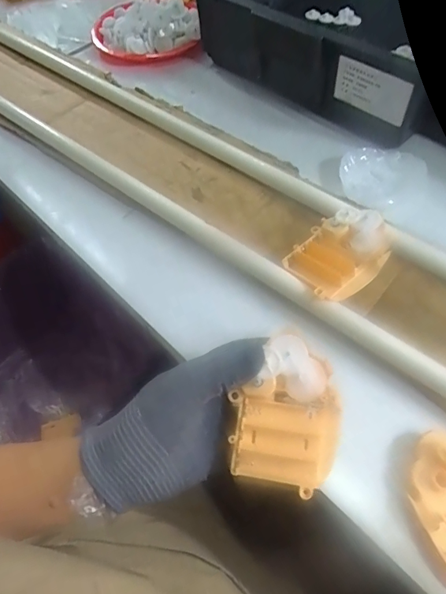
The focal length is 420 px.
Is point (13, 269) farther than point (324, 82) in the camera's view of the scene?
Yes

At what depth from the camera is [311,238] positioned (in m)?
0.390

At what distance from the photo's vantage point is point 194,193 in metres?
0.461

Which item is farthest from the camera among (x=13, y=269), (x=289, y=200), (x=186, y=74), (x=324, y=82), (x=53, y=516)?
(x=13, y=269)

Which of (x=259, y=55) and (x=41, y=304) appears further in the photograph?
(x=41, y=304)

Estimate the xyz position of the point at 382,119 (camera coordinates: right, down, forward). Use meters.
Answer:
(0.180, -0.201, 0.469)

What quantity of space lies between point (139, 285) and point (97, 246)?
12.3 centimetres

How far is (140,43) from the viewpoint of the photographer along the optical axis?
23.62 inches

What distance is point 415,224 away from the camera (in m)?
0.439

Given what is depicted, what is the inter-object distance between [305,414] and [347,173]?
28.8 cm

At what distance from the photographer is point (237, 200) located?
458mm

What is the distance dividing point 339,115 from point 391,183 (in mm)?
128

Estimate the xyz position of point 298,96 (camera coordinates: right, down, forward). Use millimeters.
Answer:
(97, -256, 531)

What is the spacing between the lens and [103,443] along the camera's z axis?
0.239 meters

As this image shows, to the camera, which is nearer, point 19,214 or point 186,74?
point 186,74

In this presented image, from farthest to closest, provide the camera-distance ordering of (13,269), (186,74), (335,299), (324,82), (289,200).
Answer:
1. (13,269)
2. (186,74)
3. (324,82)
4. (289,200)
5. (335,299)

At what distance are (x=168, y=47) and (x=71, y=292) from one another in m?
0.529

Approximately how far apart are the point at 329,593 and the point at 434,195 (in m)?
0.411

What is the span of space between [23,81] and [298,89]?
426 mm

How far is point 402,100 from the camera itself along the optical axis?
43.6cm

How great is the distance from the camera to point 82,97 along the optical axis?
566 mm

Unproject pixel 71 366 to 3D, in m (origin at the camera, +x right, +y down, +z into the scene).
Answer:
(-0.364, 0.167, 0.999)

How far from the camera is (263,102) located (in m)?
0.577
